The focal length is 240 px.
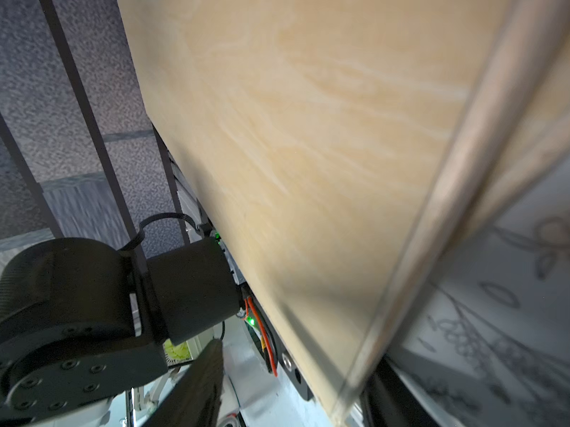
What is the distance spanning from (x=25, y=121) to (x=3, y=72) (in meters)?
0.053

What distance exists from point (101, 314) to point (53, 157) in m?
0.347

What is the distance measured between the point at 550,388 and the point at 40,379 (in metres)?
0.174

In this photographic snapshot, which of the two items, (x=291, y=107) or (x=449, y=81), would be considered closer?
(x=449, y=81)

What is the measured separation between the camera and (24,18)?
0.961ft

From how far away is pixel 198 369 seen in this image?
74mm

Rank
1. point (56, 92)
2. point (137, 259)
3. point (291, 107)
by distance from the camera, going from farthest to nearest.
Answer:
point (56, 92) > point (137, 259) > point (291, 107)

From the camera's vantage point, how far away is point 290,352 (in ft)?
0.413

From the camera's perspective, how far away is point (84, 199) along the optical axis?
14.94 inches

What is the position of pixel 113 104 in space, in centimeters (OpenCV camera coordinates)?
(-25.8, -15.4, 36.3)

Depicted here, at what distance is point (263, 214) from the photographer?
0.103 metres

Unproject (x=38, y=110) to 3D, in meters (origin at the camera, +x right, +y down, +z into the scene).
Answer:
(-0.330, -0.129, 0.323)

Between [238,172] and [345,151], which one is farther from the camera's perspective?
[238,172]

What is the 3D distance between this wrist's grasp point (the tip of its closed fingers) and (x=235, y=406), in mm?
522

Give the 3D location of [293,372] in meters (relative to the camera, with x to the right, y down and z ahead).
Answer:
(0.005, 0.088, 0.141)

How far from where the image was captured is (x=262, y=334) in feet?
0.535

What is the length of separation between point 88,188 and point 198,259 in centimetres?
32.9

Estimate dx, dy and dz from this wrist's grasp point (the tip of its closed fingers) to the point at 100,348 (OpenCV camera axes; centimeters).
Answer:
(-9.3, 1.1, 2.4)

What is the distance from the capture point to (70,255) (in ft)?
0.469

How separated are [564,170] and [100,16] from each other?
0.480 metres

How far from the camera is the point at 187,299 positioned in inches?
6.19

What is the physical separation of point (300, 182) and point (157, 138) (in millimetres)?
418

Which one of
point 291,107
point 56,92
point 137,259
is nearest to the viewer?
point 291,107

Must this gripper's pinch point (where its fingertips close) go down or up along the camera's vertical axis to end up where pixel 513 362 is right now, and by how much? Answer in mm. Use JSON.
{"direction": "up", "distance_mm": 21}

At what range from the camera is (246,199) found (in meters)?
0.112

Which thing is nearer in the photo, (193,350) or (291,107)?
(291,107)

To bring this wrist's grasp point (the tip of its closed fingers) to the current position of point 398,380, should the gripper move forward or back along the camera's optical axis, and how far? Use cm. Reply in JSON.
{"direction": "back", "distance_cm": 2.5}
